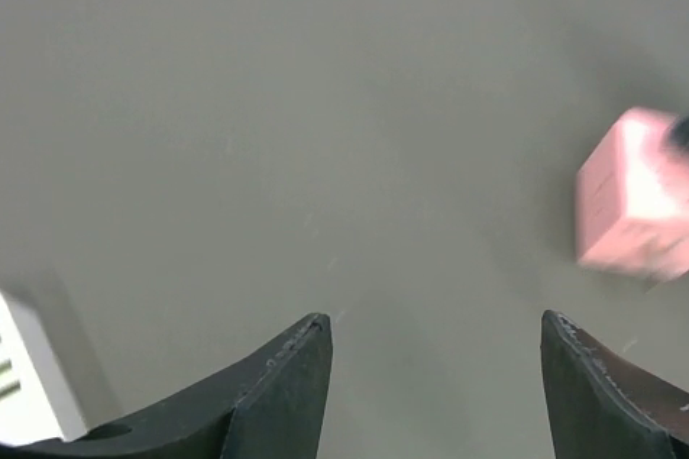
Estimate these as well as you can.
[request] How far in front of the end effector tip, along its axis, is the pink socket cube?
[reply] 109mm
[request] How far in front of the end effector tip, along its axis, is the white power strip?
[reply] 13mm
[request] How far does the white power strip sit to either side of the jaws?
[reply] 160mm to the left
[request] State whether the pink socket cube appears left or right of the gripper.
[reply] right
